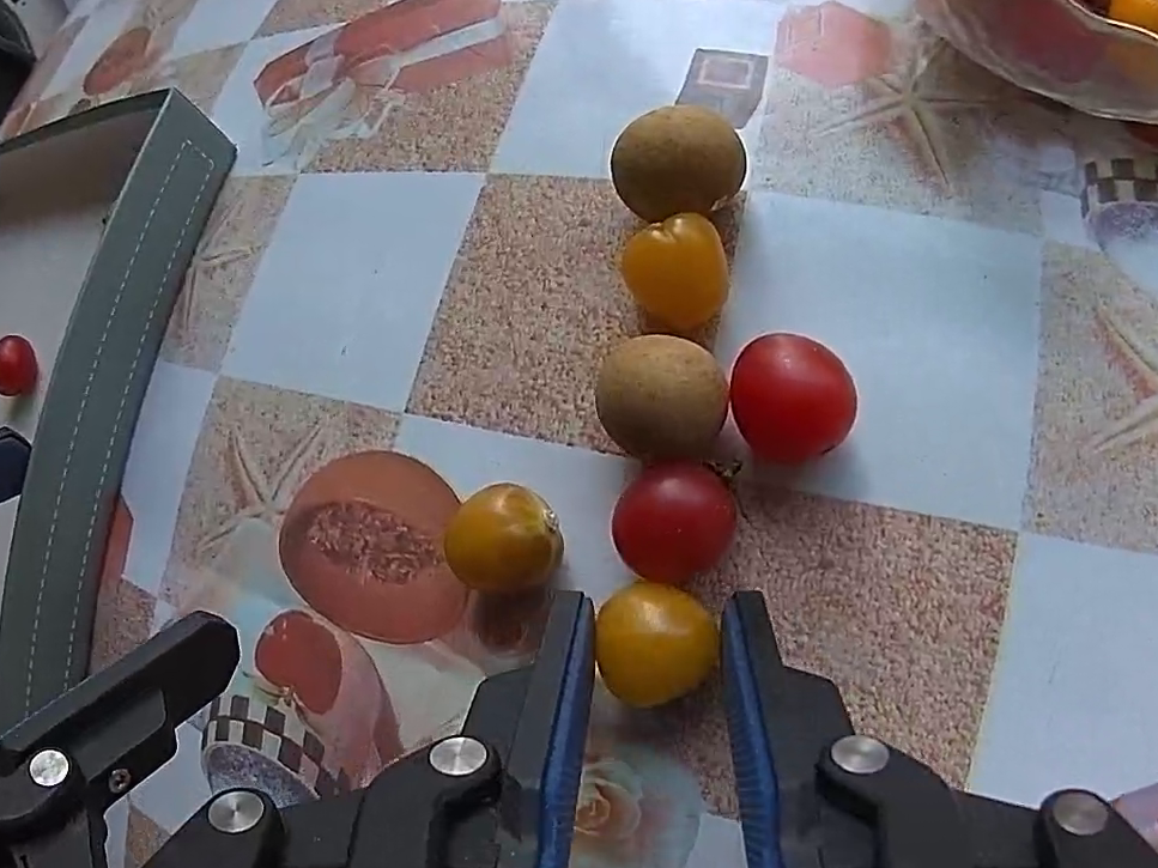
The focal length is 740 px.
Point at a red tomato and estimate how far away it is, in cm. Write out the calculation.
Pixel: (794, 395)
Opposite edges: (793, 334), (793, 462)
Apparent size = 462 - 334 = 128 px
Physical size ≈ 2.3 cm
Distance = focal length × physical size / apparent size = 740 × 2.3 / 128 = 13.3 cm
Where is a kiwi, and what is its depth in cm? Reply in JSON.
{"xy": [674, 157], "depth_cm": 13.8}
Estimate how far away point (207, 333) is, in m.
0.183
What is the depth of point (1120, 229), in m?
0.136
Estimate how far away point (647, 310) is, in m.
0.144
